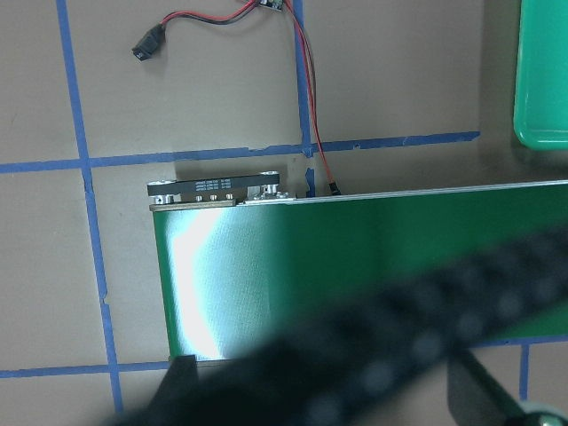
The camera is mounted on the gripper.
<question>what depth is the surface at (111,282) at</question>
<answer>It's about 46.3 centimetres away.</answer>
<question>How far is the surface at (82,398) from the surface at (111,282)?</question>
<answer>The distance is about 14.9 centimetres.</answer>
<question>For this image, determine the depth of the surface at (225,74).</question>
<answer>I'd say 42.8 centimetres.</answer>
